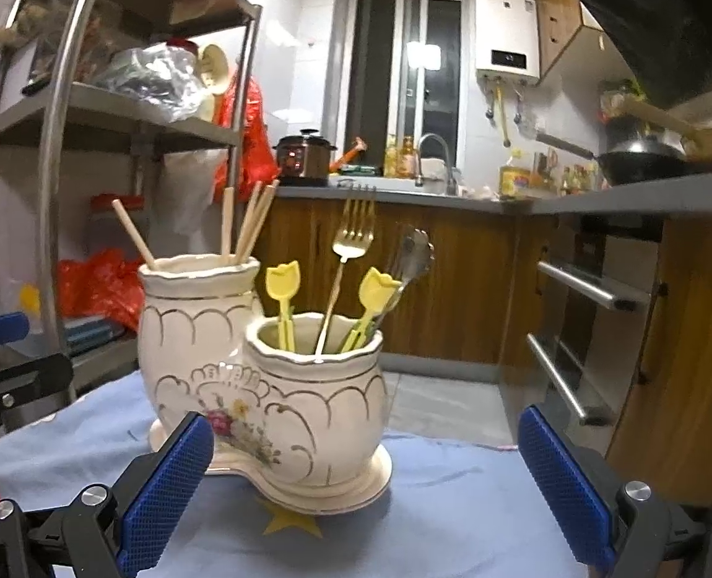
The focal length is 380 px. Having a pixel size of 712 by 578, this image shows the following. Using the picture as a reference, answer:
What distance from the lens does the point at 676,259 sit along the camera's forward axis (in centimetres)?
37.0

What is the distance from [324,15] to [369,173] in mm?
1027

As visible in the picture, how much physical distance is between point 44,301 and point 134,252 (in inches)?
17.66

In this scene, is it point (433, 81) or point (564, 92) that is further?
point (433, 81)

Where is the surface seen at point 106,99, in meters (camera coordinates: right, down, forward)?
(-0.389, -0.299, 0.447)

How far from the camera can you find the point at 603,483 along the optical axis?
0.211 feet

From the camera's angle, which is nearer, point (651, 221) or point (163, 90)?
point (651, 221)

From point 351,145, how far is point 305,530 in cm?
222.7

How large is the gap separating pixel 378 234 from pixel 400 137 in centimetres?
87.7

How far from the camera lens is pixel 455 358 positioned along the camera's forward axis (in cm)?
159.1

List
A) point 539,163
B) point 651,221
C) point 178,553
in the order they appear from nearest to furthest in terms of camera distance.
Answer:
point 178,553 → point 651,221 → point 539,163

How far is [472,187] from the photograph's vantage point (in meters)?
1.924

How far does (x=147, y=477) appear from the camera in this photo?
7.4cm

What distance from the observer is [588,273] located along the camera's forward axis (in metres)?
0.692

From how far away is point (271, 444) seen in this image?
0.633ft

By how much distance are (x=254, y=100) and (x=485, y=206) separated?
100.5 cm

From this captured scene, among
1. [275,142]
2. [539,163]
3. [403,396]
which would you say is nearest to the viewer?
[403,396]

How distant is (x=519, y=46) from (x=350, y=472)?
84.81 inches

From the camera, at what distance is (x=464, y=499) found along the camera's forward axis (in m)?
0.230

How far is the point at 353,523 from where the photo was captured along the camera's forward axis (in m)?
0.209

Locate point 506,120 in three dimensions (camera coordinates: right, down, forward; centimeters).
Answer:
(80.6, -92.5, 182.3)

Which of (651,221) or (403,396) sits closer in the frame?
(651,221)

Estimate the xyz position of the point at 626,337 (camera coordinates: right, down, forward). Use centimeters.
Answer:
(43.2, 7.3, 49.5)
